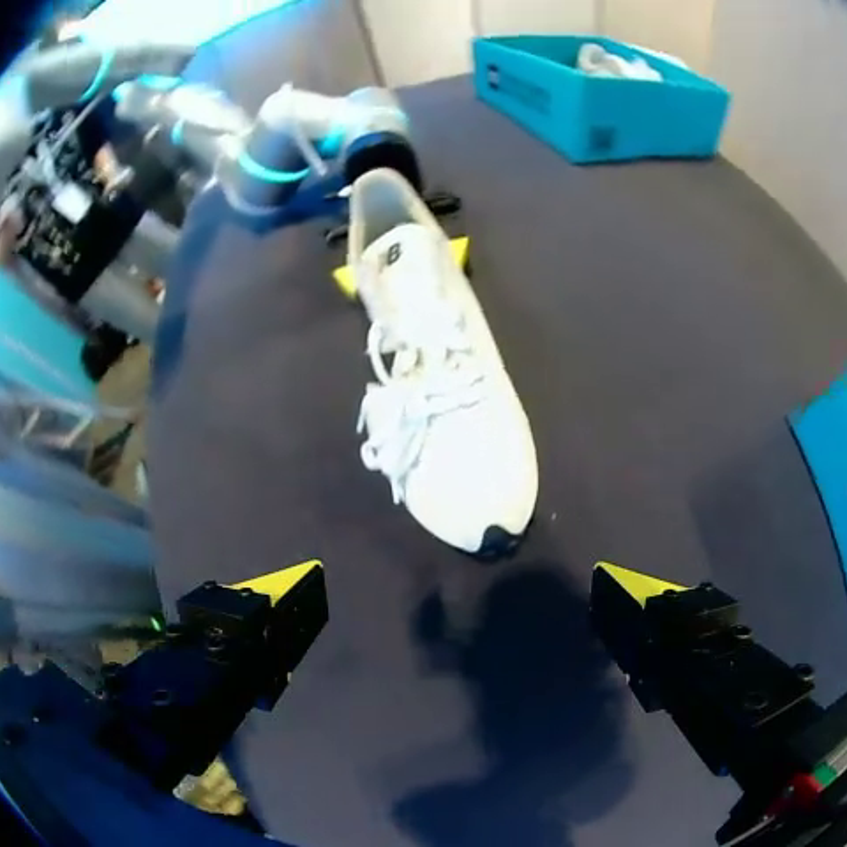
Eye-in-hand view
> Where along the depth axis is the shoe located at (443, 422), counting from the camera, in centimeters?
21.1
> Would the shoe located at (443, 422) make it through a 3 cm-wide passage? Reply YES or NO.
NO
